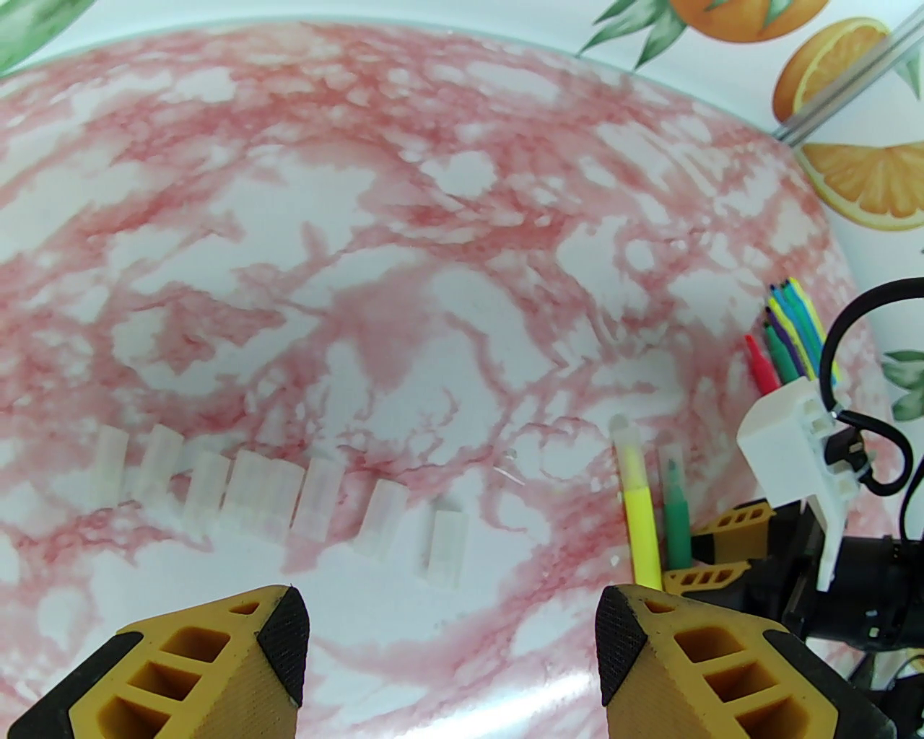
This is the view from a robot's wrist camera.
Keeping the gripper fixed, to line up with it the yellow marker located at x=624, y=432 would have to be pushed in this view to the left.
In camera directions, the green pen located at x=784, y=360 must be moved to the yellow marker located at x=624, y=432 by 18 cm left, 4 cm down and 7 cm back.
